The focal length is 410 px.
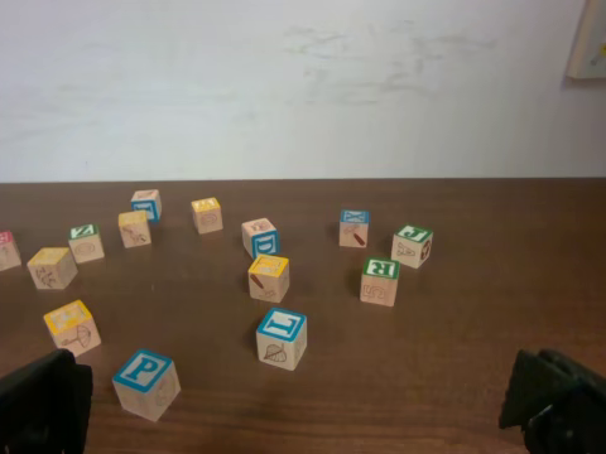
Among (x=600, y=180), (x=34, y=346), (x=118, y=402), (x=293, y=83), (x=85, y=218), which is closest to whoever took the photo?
(x=118, y=402)

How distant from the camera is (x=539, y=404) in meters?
0.08

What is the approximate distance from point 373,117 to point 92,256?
1.375ft

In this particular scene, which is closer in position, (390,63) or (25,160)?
(390,63)

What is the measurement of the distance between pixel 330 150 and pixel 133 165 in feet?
1.03

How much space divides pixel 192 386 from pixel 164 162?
42.8 cm

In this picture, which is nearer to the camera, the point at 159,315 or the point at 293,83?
the point at 159,315

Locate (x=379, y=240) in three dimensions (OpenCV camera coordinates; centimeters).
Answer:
(8.8, 1.5, 48.2)

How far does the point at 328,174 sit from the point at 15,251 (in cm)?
43.3

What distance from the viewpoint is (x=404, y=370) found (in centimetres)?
31.2

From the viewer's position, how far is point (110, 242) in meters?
0.48

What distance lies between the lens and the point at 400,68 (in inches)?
22.37

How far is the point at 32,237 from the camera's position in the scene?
493 mm

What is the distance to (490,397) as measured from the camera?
0.958ft

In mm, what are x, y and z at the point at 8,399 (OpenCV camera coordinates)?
(-48, 28, 64)

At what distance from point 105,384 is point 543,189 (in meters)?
0.60

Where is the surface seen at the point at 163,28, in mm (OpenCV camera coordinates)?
(-189, -269, 539)

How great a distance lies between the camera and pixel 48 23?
1.751 feet

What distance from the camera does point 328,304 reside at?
15.01 inches

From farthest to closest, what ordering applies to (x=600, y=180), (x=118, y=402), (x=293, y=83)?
(x=600, y=180), (x=293, y=83), (x=118, y=402)

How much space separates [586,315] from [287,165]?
0.42m

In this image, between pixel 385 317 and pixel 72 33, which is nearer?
pixel 385 317

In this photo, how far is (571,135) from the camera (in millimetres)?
616
